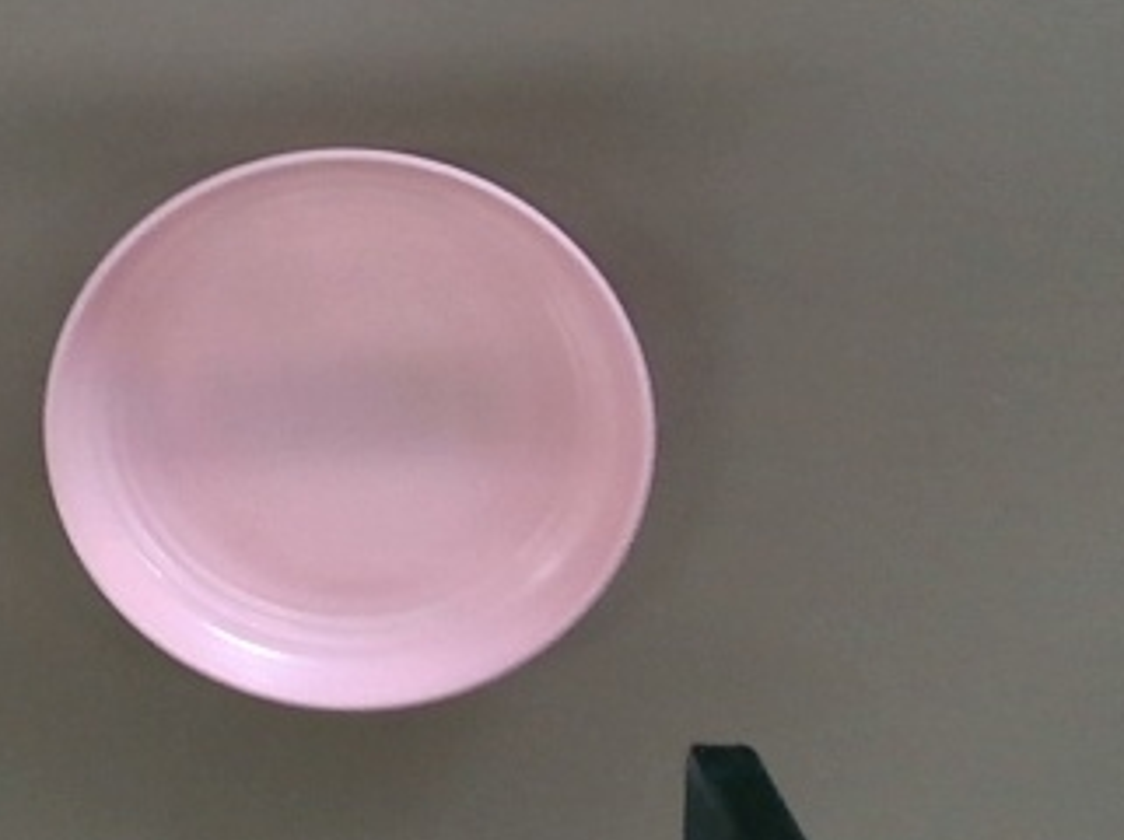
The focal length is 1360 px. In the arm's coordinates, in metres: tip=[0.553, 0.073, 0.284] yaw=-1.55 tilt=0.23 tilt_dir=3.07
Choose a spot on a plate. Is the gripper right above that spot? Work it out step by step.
Plate: at (351, 390)
Where the gripper would land: (358, 182)
Gap right in the image ≈ -0.005 m
Gap up in the image ≈ -0.074 m
Image right, in the arm's axes = (cos(yaw), sin(yaw)) = (cos(-1.55), sin(-1.55)) = (0.021, -1.000)
Image up, in the arm's axes = (-sin(yaw), cos(yaw)) = (1.000, 0.021)
Move = gap right * image right + gap up * image up = -0.005 * (0.021, -1.000) + (-0.074) * (1.000, 0.021) = (-0.074, 0.003) m
Target = tip + move = (0.553, 0.073) + (-0.074, 0.003) = (0.479, 0.076) m
Distance to move = sqrt((-0.074)^2 + 0.003^2) = 0.074 m
Lined up (within 0.02 m)? 0.074 >= 0.02, so no
